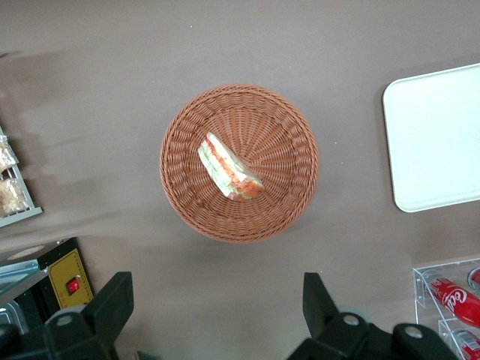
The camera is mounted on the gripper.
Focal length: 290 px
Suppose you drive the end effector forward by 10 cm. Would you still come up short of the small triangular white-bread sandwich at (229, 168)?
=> Yes.
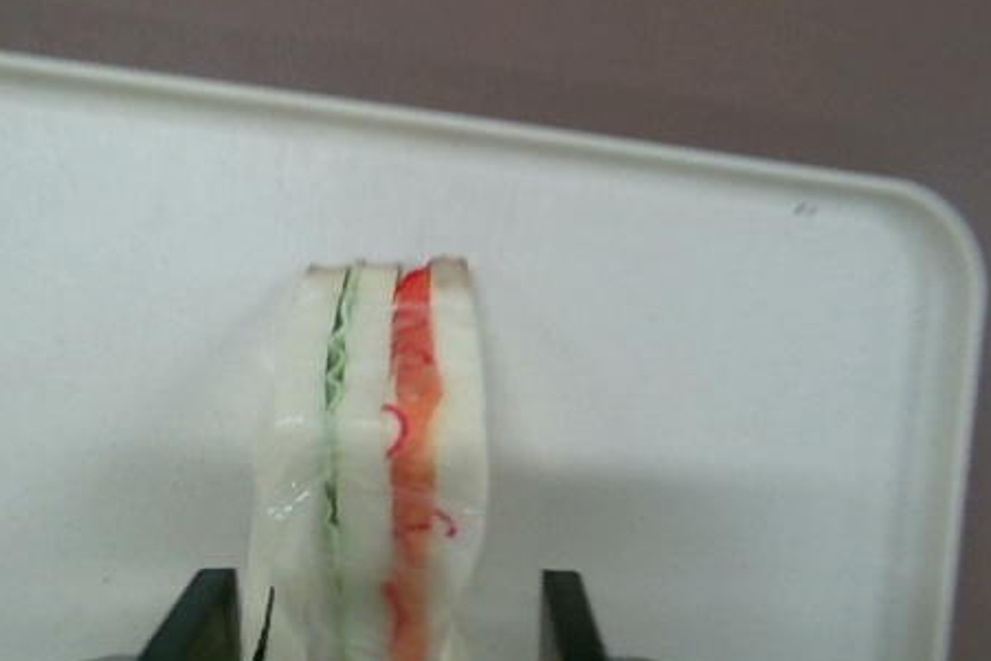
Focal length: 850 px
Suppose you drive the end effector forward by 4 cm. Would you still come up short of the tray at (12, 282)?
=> Yes.
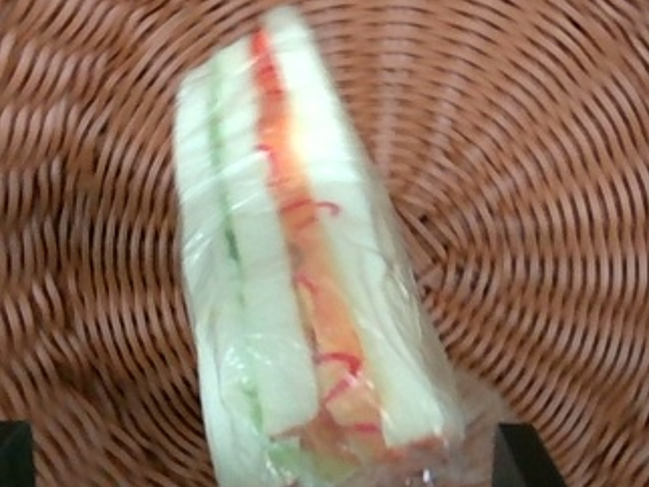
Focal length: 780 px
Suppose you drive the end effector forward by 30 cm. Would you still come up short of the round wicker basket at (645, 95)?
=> No.
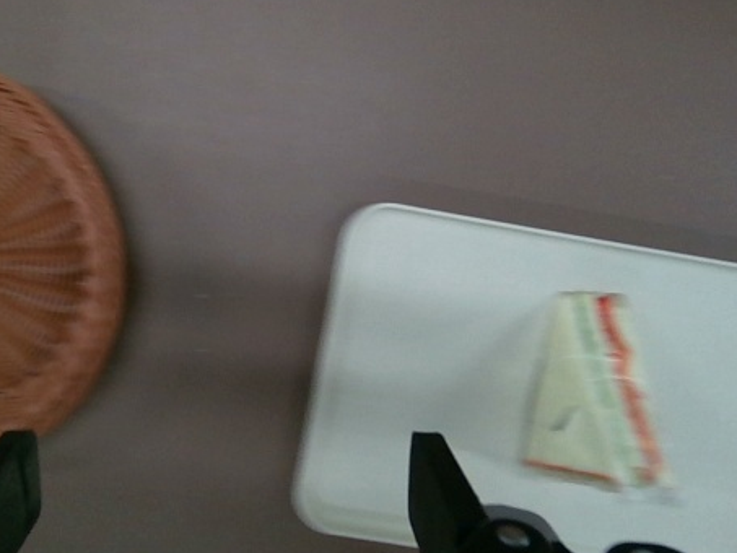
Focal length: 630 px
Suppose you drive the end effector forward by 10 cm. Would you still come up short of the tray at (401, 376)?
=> Yes.
